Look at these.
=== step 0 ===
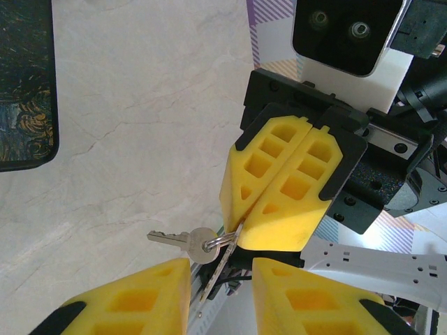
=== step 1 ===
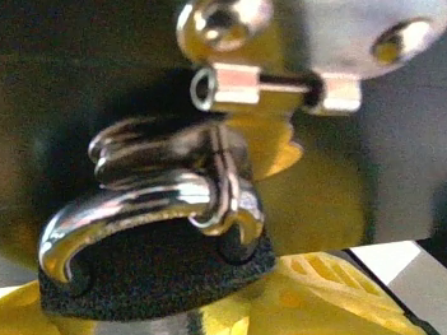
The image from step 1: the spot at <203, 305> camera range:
71mm.
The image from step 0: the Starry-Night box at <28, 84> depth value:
139mm.
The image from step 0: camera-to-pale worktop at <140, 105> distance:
321mm.
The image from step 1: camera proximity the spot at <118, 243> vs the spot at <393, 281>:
The spot at <118, 243>.
